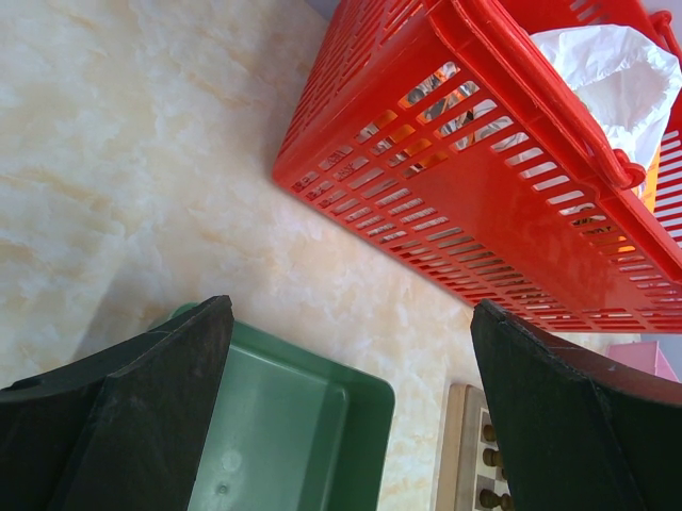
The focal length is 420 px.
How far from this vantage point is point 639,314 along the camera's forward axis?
0.39 m

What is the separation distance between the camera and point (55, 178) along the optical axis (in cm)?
27.0

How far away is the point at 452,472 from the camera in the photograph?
40.4 cm

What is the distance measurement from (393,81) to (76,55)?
0.777 ft

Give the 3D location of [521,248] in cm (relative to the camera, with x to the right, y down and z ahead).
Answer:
(14.5, -0.6, 34.4)

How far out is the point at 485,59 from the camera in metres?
0.18

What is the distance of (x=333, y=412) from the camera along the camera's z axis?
352 millimetres

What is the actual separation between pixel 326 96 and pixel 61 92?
0.18 metres

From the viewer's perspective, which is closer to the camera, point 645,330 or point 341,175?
point 341,175

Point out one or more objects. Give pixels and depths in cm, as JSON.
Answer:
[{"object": "board", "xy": [460, 447], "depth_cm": 41.1}]

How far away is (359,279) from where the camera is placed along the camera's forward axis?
0.41 m

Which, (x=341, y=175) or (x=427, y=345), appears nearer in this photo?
(x=341, y=175)

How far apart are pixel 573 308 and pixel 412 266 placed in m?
0.17

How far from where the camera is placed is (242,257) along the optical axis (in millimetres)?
338

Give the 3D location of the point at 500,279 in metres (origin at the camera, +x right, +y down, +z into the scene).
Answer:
(0.151, 0.023, 0.407)

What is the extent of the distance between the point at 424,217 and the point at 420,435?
219 millimetres

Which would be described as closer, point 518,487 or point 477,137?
point 518,487

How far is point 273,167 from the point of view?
356 mm
